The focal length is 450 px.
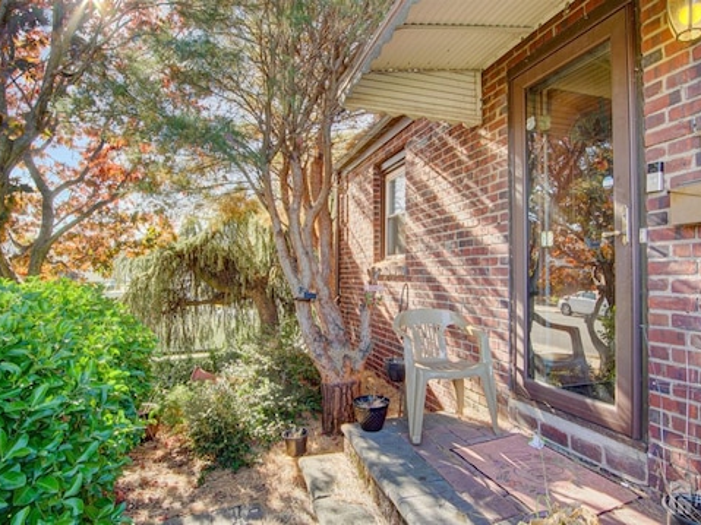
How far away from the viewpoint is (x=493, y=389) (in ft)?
10.2

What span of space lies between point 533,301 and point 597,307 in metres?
0.47

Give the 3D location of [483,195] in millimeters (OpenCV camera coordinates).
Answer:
(1050, -530, 3552)

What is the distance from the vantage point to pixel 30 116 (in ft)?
16.5

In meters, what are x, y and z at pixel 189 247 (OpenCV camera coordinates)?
(-2.58, -0.23, 7.30)

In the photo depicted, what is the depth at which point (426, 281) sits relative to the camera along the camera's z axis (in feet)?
15.0

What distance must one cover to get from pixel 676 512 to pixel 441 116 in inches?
113

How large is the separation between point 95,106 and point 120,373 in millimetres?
4253

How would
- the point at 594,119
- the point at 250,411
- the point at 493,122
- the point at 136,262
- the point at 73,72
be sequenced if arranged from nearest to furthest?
the point at 594,119 < the point at 493,122 < the point at 250,411 < the point at 73,72 < the point at 136,262

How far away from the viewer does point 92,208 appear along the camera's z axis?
6.93m

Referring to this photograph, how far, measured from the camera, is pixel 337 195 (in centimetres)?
791

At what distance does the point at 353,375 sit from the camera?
14.8 feet

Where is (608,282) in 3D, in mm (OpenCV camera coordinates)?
(1453, 116, 2534)

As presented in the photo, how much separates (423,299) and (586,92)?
249 cm

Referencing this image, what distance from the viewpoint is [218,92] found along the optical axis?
15.2ft

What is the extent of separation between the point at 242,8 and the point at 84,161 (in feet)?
14.6

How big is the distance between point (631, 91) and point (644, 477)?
195 cm

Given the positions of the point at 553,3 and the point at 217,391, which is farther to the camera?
the point at 217,391

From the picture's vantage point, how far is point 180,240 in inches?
291

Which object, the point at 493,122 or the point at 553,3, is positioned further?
the point at 493,122

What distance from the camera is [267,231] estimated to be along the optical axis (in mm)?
7442

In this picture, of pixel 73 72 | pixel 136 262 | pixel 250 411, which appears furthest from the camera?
pixel 136 262
